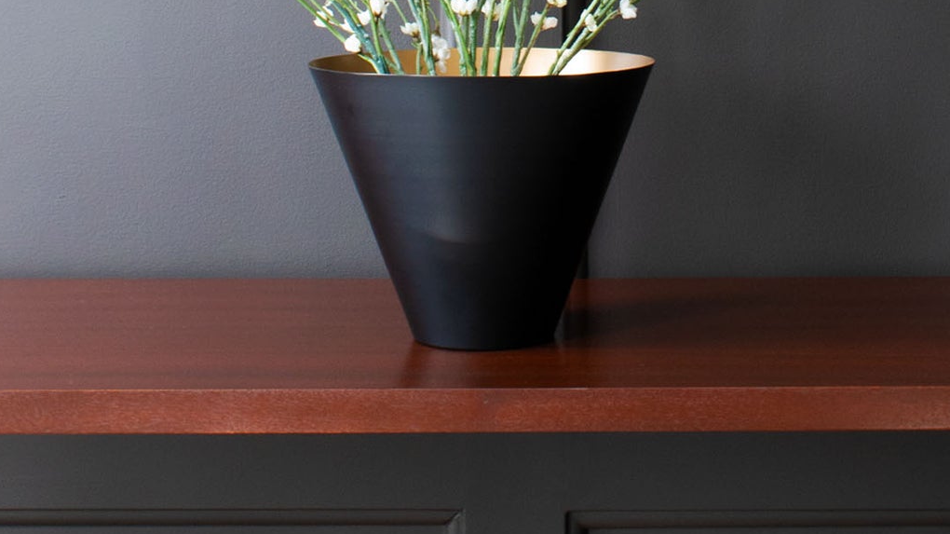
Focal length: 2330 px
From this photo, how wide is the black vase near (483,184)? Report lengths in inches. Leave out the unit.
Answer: 7.3
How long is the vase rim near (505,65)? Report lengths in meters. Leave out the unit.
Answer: 0.217
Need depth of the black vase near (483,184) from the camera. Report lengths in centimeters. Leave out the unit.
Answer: 137.3
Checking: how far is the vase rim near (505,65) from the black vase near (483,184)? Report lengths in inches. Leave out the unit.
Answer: 5.0
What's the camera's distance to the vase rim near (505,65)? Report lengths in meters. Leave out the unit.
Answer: 1.477
